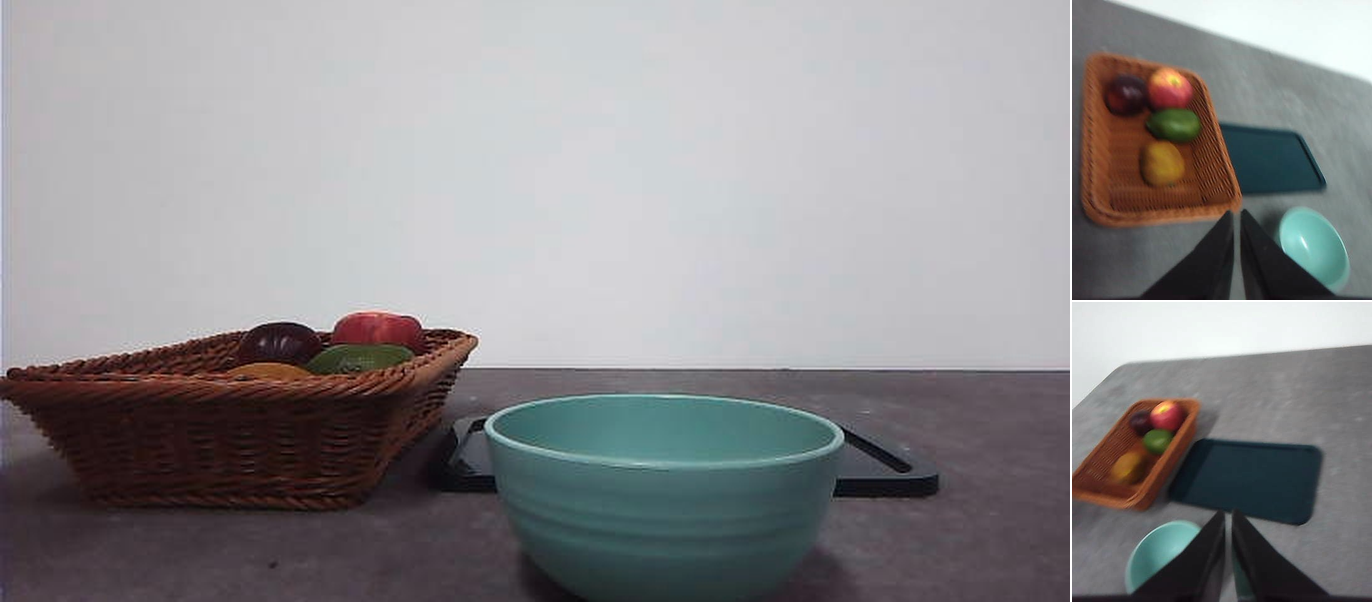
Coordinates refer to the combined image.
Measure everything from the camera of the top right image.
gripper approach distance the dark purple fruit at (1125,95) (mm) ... 309
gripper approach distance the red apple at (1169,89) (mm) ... 345
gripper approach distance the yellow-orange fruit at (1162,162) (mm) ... 243
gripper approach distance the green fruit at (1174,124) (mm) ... 311
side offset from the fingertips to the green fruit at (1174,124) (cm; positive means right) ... -9.6
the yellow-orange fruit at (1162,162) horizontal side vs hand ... left
